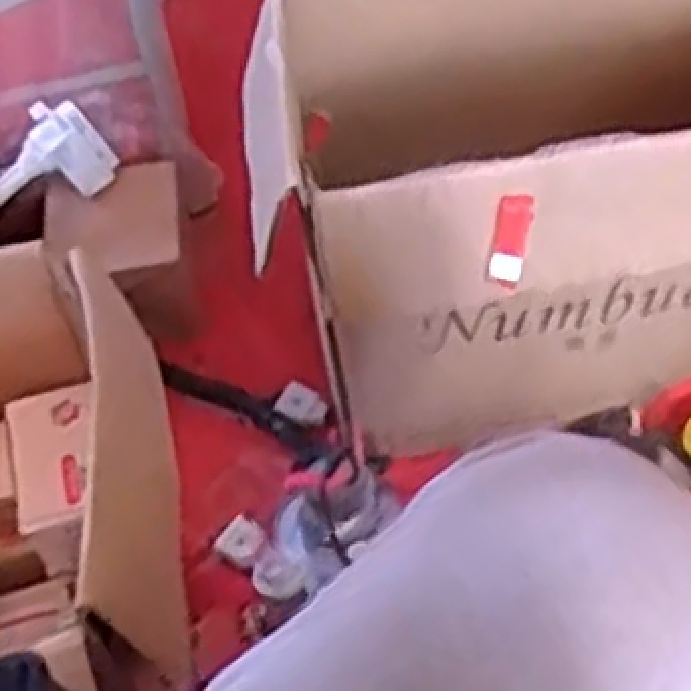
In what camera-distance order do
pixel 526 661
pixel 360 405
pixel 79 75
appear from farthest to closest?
pixel 79 75, pixel 360 405, pixel 526 661

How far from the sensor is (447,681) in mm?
410

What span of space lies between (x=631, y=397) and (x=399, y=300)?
0.251 meters

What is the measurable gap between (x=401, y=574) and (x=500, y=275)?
1.195 ft

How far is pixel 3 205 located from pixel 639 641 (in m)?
0.740

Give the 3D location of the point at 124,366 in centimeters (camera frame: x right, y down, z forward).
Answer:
(-11.1, 1.0, 65.1)

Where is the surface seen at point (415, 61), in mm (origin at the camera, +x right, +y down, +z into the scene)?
(51, -210, 935)

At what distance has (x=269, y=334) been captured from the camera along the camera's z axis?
1101 mm

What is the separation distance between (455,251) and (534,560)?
1.180ft

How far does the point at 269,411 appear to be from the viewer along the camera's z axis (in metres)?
1.008

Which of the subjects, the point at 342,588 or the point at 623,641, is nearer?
the point at 623,641

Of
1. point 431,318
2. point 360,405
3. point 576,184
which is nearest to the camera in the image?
point 576,184

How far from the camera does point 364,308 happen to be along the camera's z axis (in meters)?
0.810

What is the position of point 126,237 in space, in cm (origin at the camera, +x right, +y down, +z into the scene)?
(-17.2, -8.6, 101.5)

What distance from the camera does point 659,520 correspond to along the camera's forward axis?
42.1 cm

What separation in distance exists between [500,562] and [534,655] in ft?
0.101

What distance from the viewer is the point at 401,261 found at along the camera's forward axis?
762mm

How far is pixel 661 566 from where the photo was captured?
0.418m

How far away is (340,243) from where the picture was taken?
2.464ft

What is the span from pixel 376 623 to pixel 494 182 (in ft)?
1.189

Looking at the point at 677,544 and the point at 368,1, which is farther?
the point at 368,1

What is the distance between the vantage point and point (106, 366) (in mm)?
638
